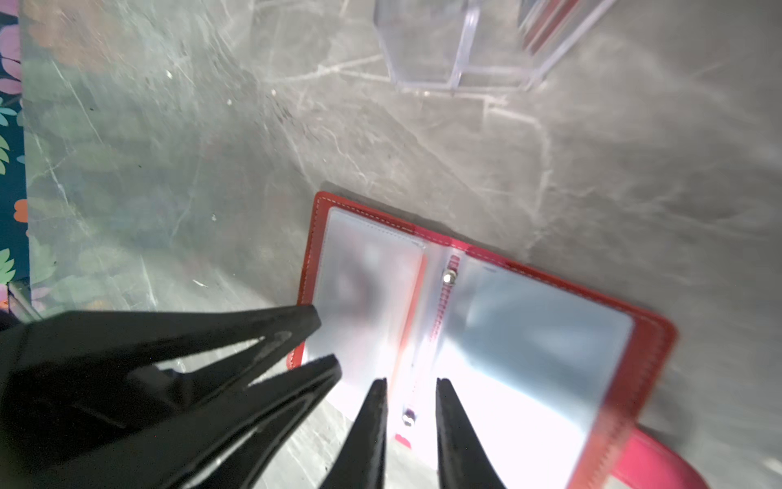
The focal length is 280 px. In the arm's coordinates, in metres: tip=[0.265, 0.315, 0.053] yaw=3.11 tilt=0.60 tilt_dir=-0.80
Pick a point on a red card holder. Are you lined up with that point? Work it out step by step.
Red card holder: pixel (550, 355)
Spot straight below the gripper: (440, 347)
Error right in the picture ≈ 0.045 m
Error up in the picture ≈ 0.005 m (measured in the arm's xy plane; from this camera angle, the point appears below the landing spot)
Picture right, in the arm's axes = (cos(yaw), sin(yaw)) = (cos(3.11), sin(3.11)) = (-1.000, 0.032)
Picture up, in the arm's axes = (-sin(yaw), cos(yaw)) = (-0.032, -1.000)
Move = error right × picture right + error up × picture up = 0.045 × (-1.000, 0.032) + 0.005 × (-0.032, -1.000) = (-0.045, -0.004) m
New position = tip + move = (0.265, 0.315) + (-0.045, -0.004) = (0.220, 0.311) m
Distance to move = √((-0.045)² + (-0.004)²) = 0.045 m
Lined up (within 0.02 m)? 0.045 ≥ 0.02, so no
